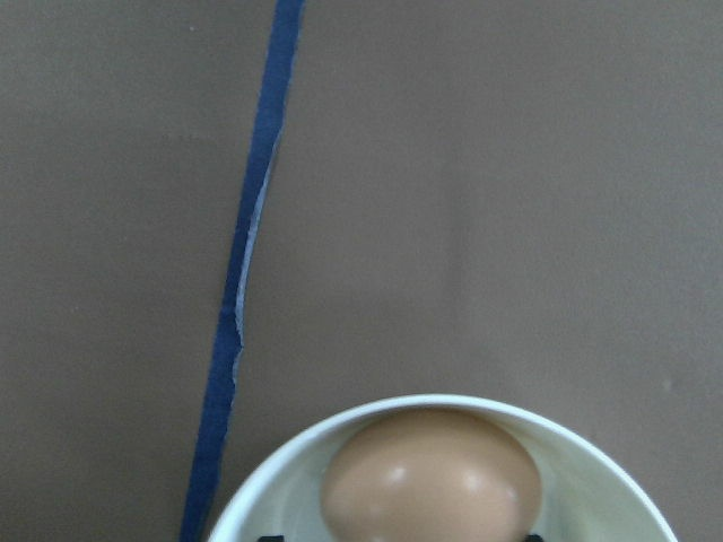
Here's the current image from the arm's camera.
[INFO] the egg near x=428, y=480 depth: 5.4 in
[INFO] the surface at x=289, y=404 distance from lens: 6.9 in
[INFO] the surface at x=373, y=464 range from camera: 5.6 in
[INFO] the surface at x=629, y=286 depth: 6.7 in
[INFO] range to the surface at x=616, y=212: 6.8 in
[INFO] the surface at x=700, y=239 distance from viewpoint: 6.7 in
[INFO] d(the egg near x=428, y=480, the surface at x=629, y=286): 3.6 in
